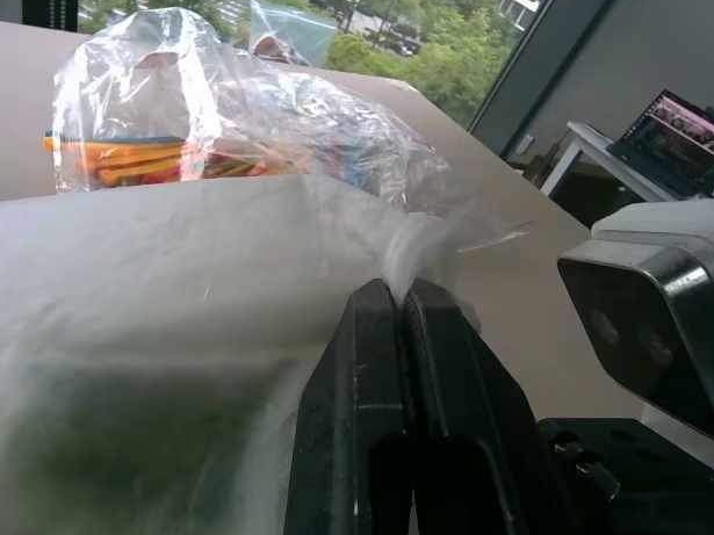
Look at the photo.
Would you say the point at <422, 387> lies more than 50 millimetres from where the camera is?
yes
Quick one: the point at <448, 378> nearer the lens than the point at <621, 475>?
yes
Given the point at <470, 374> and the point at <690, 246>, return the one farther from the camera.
the point at <690, 246>
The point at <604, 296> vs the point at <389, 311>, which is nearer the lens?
the point at <389, 311>
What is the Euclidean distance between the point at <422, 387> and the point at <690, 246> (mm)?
62 millimetres
